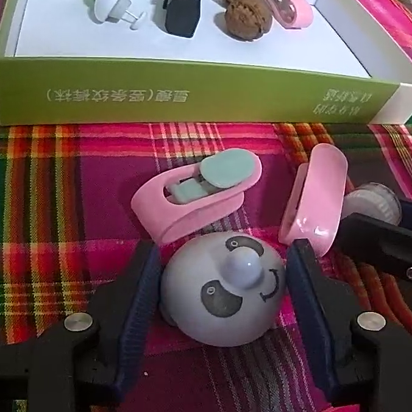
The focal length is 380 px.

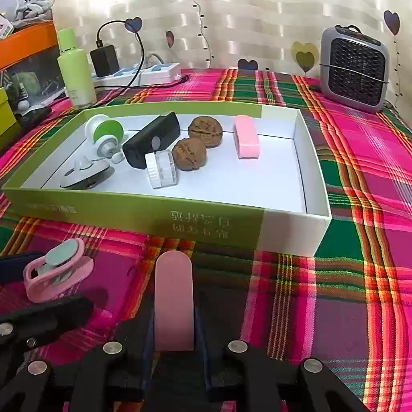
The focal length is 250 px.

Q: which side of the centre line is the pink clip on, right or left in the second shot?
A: left
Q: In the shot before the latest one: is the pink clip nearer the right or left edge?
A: right
